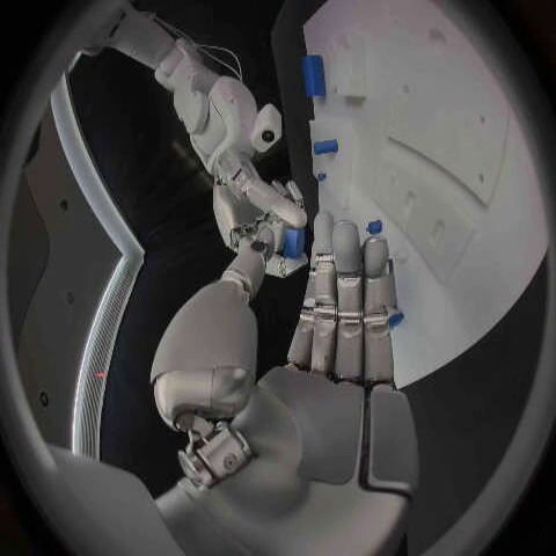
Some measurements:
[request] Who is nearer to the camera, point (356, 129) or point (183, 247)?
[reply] point (356, 129)
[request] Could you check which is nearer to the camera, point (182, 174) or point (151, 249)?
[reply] point (182, 174)
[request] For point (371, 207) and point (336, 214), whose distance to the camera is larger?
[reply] point (336, 214)
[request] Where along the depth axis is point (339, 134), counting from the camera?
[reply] 18.9cm
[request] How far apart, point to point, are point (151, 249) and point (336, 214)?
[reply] 201.5cm
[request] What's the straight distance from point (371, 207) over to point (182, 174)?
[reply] 135.2cm
